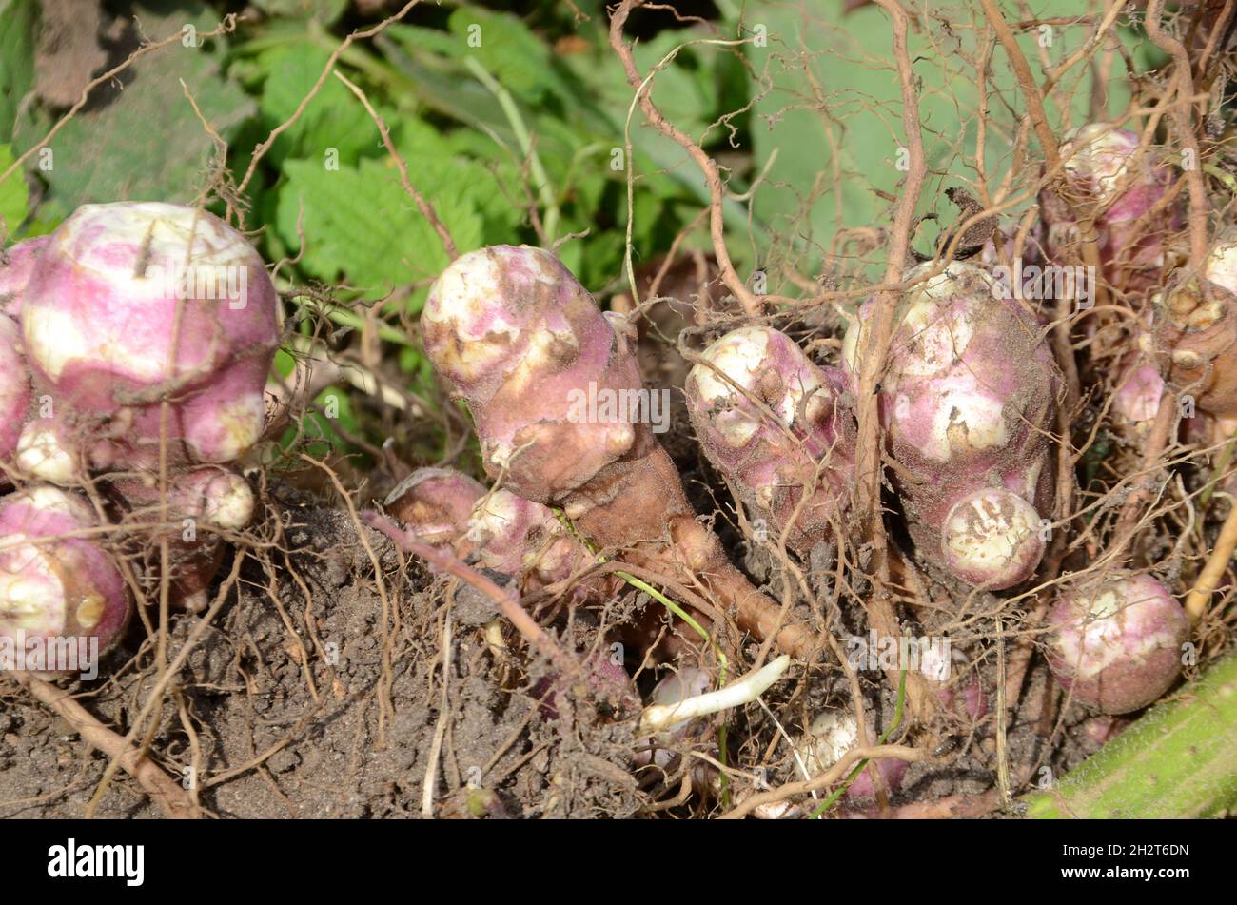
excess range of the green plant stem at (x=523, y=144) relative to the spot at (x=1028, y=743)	13.5 centimetres.
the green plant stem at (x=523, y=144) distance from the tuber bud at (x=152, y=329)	21.0 centimetres.
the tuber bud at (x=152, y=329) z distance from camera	35.9 centimetres.
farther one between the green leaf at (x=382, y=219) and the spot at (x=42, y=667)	The green leaf at (x=382, y=219).
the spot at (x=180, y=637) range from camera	38.2 centimetres.
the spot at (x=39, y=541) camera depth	36.3 centimetres.
